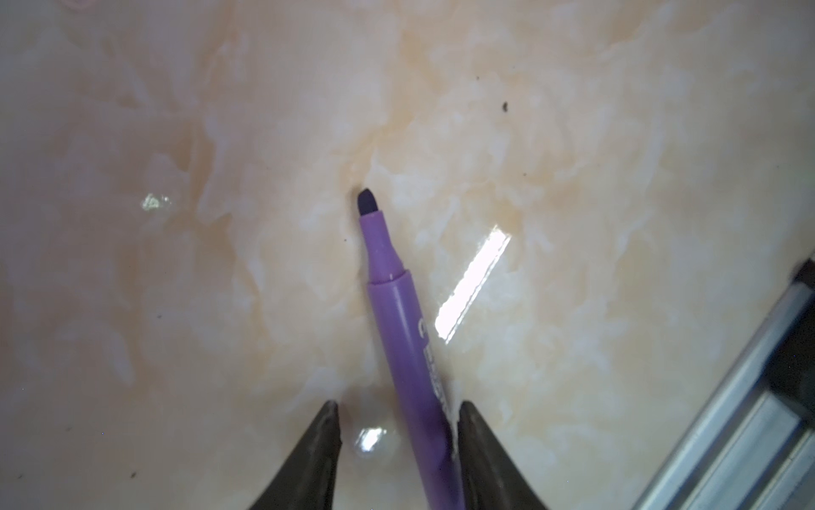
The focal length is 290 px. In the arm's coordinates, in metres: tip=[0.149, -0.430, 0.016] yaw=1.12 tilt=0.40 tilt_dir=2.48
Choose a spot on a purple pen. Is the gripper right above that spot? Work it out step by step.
Purple pen: pixel (399, 318)
Going straight down, the gripper lands at: (391, 403)
Error right in the picture ≈ 0.002 m
Error up in the picture ≈ 0.033 m
Picture right, in the arm's axes = (cos(yaw), sin(yaw)) = (cos(1.12), sin(1.12)) = (0.436, 0.900)
Picture up, in the arm's axes = (-sin(yaw), cos(yaw)) = (-0.900, 0.436)
Move = error right × picture right + error up × picture up = 0.002 × (0.436, 0.900) + 0.033 × (-0.900, 0.436) = (-0.029, 0.016) m
Goal = tip + move = (0.149, -0.430) + (-0.029, 0.016) = (0.120, -0.414) m
Distance to move = √((-0.029)² + 0.016²) = 0.033 m
Lined up (within 0.02 m)? 0.033 ≥ 0.02, so no
